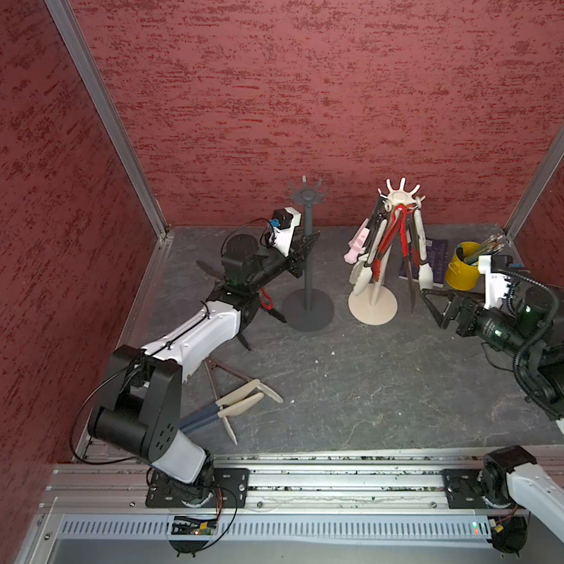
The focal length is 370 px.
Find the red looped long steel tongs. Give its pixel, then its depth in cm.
(403, 209), 70.9 cm
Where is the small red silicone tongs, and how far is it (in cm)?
(401, 209), 70.3 cm
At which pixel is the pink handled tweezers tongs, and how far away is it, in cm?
(357, 243), 79.6 cm
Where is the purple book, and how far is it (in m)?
(439, 249), 1.167 m
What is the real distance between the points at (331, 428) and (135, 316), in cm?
65.0
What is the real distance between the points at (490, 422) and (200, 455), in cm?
63.8
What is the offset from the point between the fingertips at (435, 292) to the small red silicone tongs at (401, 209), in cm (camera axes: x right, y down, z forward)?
-6.2, -15.7, 1.1
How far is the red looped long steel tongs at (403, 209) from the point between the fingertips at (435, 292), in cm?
16.9
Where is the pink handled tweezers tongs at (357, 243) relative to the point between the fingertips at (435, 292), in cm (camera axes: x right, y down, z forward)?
-13.8, -9.9, 10.5
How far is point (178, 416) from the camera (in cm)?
49.0
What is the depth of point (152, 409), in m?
0.448
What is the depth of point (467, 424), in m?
0.842
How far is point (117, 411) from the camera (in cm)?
46.0
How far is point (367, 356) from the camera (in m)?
0.948
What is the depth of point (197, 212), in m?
1.212
